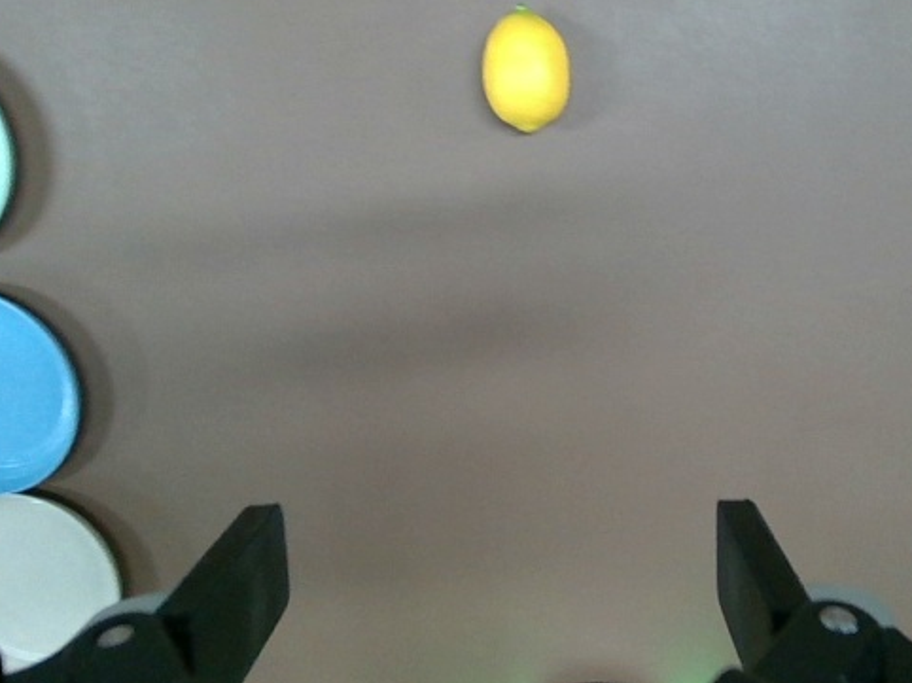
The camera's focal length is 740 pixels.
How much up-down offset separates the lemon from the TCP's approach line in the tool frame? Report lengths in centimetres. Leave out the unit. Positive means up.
14.2

